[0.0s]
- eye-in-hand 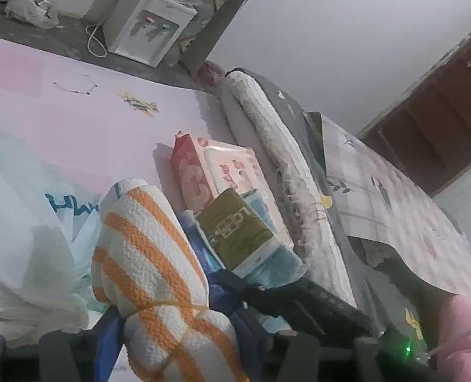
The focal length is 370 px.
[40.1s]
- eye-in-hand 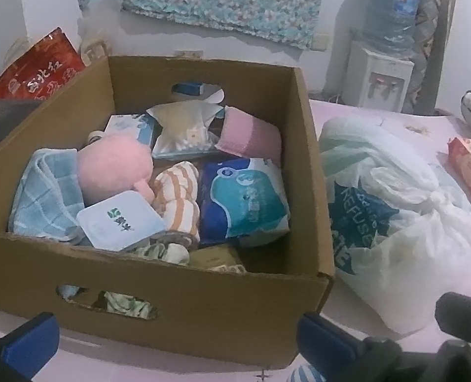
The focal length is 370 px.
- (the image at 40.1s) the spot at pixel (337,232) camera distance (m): 0.33
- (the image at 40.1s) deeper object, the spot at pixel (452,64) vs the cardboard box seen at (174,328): spot at pixel (452,64)
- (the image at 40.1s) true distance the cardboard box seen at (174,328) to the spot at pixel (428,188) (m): 0.27
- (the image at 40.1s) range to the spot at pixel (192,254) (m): 0.33
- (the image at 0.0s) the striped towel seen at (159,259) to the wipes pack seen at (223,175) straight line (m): 0.31
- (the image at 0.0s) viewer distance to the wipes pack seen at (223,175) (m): 0.43
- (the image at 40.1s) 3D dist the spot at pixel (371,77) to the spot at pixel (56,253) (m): 1.74
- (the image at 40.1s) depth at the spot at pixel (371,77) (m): 1.65
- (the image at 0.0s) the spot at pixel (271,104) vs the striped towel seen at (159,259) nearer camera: striped towel seen at (159,259)
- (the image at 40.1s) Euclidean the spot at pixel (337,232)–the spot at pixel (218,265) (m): 0.11
